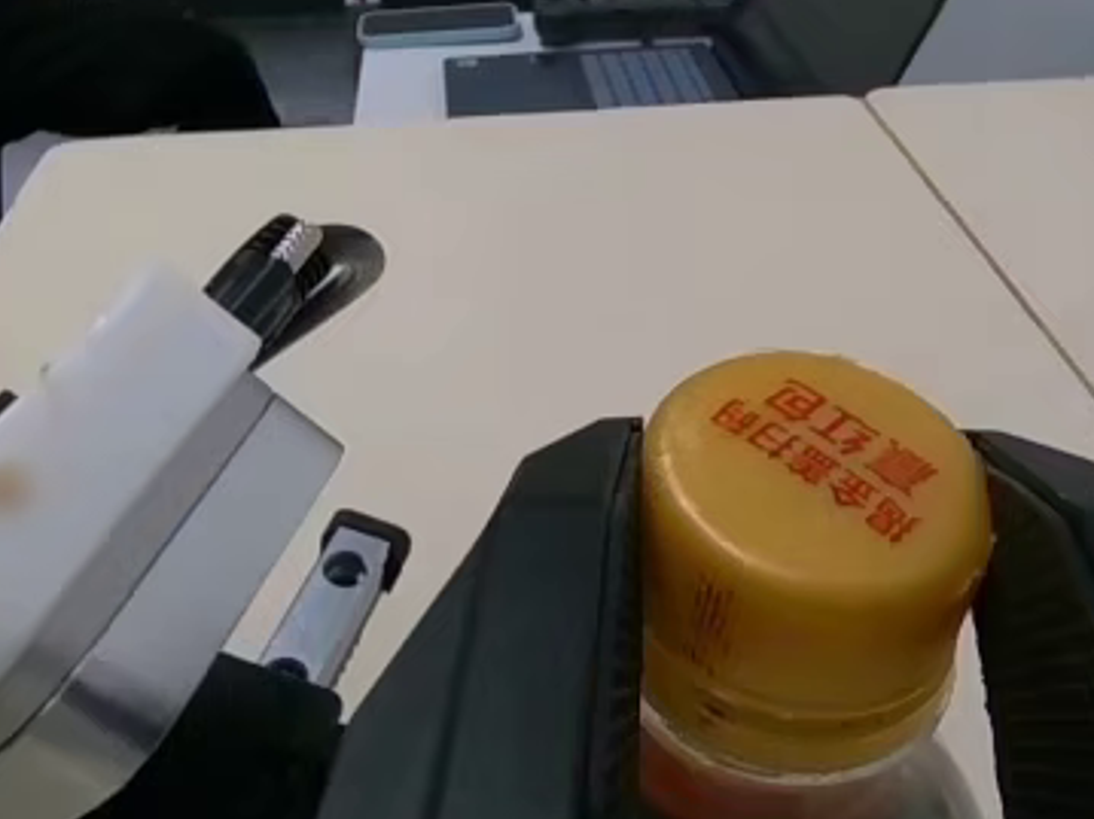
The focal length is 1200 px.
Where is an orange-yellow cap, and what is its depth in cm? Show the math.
Location: (812, 500)
Edge pixels: (818, 357), (818, 771)
Size in pixels = 771 - 357 = 414 px
Physical size ≈ 3.2 cm
Depth = focal length * physical size / size in pixels = 1200 * 3.2 / 414 = 9.3 cm
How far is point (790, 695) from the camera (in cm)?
8.3
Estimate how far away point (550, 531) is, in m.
0.075
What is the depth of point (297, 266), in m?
0.131
